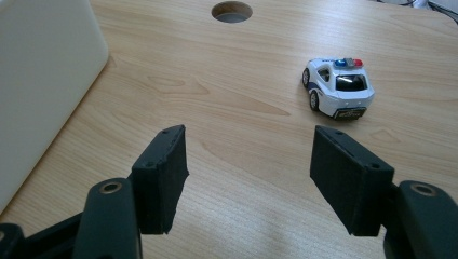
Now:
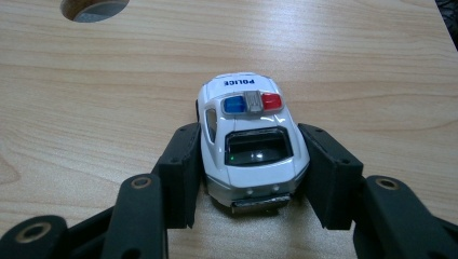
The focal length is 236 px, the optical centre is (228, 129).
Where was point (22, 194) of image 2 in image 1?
[212, 100]
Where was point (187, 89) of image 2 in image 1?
[294, 64]
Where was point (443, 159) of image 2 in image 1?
[448, 116]
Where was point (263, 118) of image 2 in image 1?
[353, 70]
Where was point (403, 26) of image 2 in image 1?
[434, 48]
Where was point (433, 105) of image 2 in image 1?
[447, 90]
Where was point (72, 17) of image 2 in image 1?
[217, 19]
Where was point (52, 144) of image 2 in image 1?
[222, 80]
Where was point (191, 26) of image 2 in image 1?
[293, 31]
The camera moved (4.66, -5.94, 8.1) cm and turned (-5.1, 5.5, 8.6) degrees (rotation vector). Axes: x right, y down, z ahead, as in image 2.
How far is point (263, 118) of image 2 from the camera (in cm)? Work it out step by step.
Match in image 1: (353, 70)
Lens distortion: small
Corrected for the turn = (353, 70) rotated by (5.1, -5.5, -8.6) degrees = (317, 34)
Parallax in y = 34 − 118 = -84 px
Pixels from centre = 34 − 129 = -95 px
Depth = (focal length × move down − pixels from centre × move ahead) / parallax = (236 × (-5.94) − (-95) × 8.1) / (-84) = (-1401.84 − (-769.5)) / (-84) = -632.34 / (-84) = 7.5 cm
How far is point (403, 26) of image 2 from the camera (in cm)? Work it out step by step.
Match in image 1: (434, 48)
Lens distortion: small
Corrected for the turn = (434, 48) rotated by (5.1, -5.5, -8.6) degrees = (389, 3)
Parallax in y = 3 − 26 = -23 px
Pixels from centre = 3 − 129 = -126 px
Depth = (focal length × move down − pixels from centre × move ahead) / parallax = (236 × (-5.94) − (-126) × 8.1) / (-23) = (-1401.84 − (-1020.6)) / (-23) = -381.24 / (-23) = 16.6 cm
